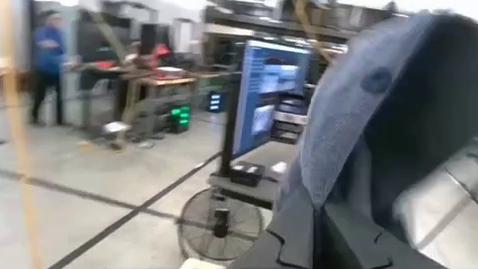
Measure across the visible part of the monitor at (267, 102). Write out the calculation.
Real span ≈ 41.3 cm
Opposite edges: (261, 143), (278, 44)
Span in the image = √((278 - 261)² + (143 - 44)²) = 100 px
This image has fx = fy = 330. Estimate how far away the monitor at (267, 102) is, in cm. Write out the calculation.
Distance from the camera = focal length · real span / span in the image = 330 · 41.3 / 100 = 136.3 cm
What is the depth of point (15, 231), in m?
2.305
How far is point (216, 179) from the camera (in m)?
1.286
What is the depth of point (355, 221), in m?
0.078
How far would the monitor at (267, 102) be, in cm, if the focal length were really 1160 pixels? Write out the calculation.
Distance from the camera = focal length · real span / span in the image = 1160 · 41.3 / 100 = 479.1 cm
